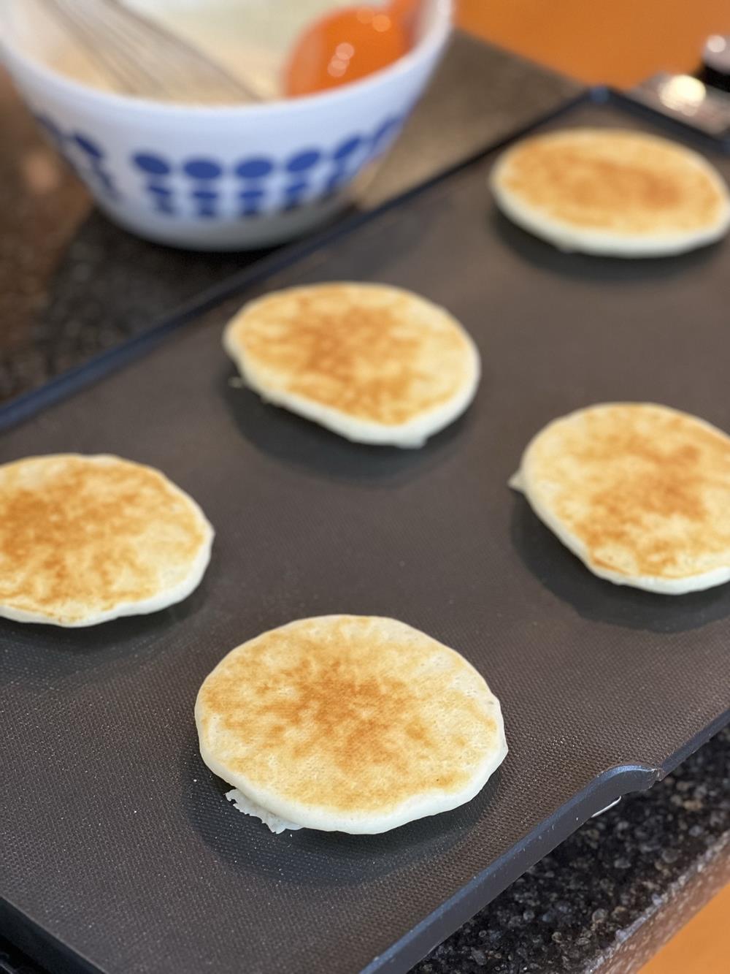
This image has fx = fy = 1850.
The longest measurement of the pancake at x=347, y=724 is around ten centimetres.
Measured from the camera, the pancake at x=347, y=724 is sixty-two centimetres away.
